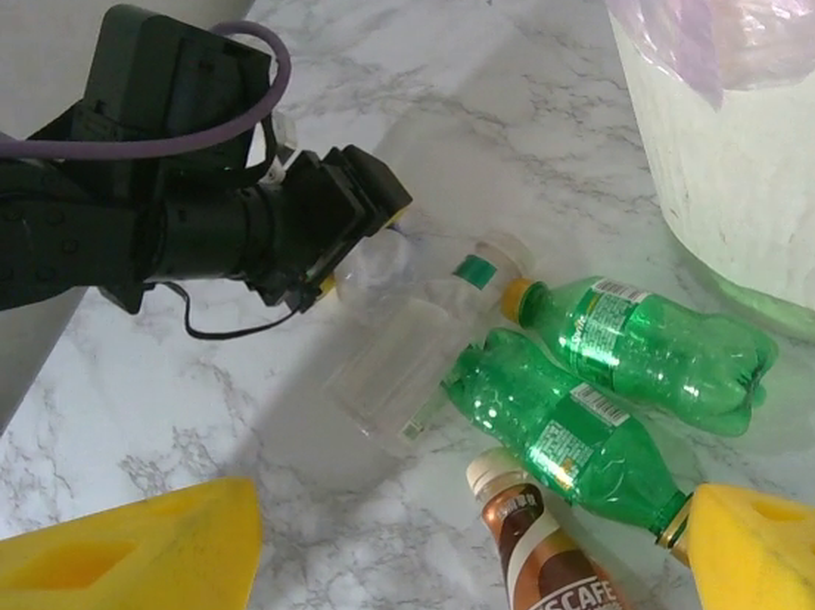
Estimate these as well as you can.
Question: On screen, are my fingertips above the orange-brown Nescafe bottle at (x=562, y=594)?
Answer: yes

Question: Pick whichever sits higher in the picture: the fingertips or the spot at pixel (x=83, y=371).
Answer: the spot at pixel (x=83, y=371)

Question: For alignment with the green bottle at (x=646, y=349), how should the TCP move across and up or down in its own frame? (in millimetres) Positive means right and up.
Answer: 89, -84

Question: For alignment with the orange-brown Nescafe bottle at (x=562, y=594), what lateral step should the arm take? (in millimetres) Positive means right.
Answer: 41

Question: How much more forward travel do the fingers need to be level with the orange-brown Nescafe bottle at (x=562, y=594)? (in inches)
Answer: 4.6

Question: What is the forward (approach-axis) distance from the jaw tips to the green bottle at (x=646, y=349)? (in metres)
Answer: 0.195

